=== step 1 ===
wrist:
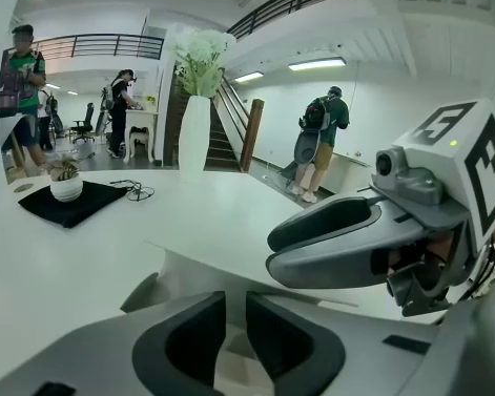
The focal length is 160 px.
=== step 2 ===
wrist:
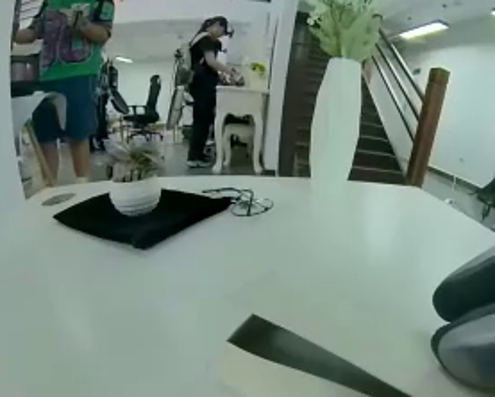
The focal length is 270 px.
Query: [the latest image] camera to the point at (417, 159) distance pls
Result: approx. 237.8cm
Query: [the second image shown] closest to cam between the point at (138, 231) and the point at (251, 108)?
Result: the point at (138, 231)
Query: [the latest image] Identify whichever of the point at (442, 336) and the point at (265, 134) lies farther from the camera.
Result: the point at (265, 134)
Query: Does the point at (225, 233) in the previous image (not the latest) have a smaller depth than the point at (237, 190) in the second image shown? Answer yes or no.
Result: yes
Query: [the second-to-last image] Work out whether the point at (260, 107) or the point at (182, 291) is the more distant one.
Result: the point at (260, 107)
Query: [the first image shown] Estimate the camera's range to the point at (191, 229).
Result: approx. 22.5cm
